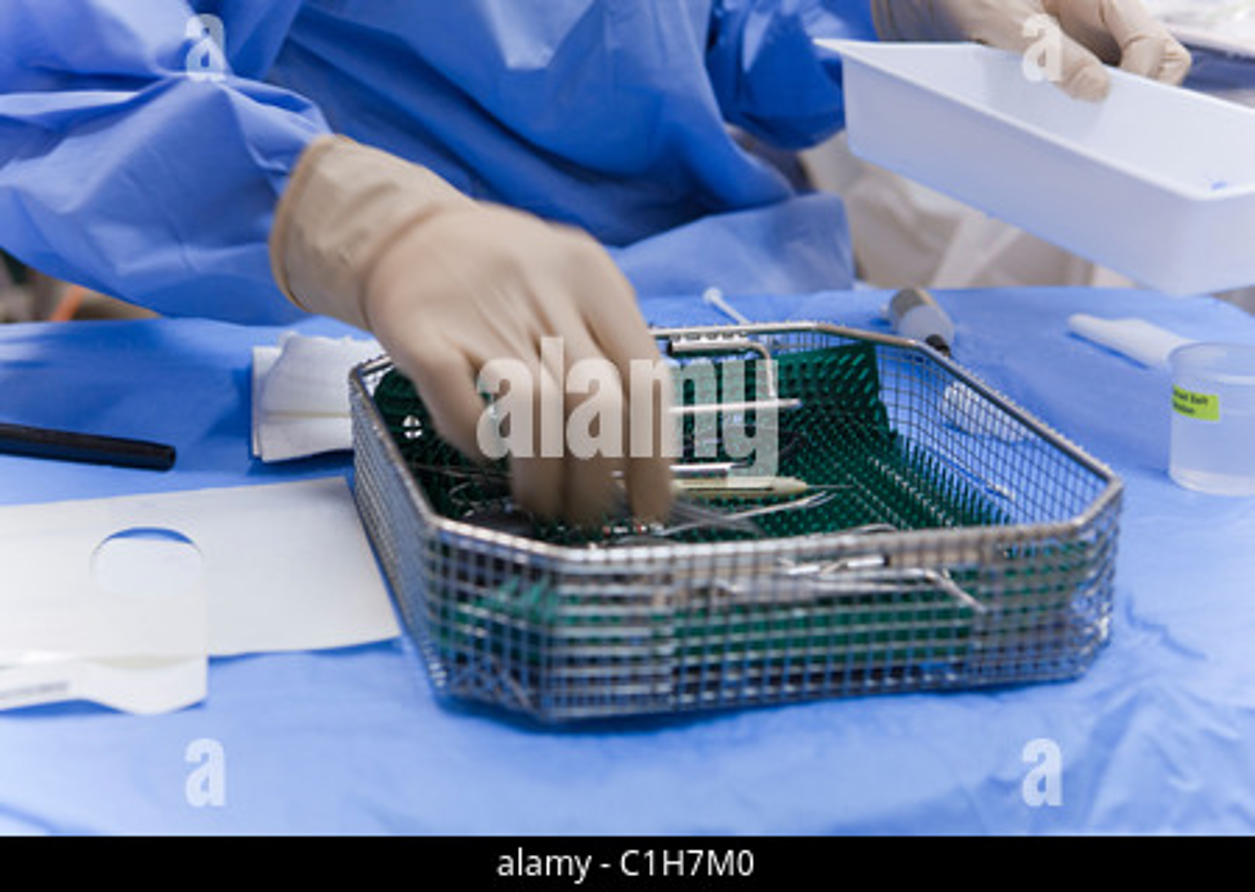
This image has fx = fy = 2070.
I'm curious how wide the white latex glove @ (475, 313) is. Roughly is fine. Roughly 3 inches
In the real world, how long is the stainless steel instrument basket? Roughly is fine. Roughly 11 inches
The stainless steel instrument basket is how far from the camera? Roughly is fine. Roughly 31 inches
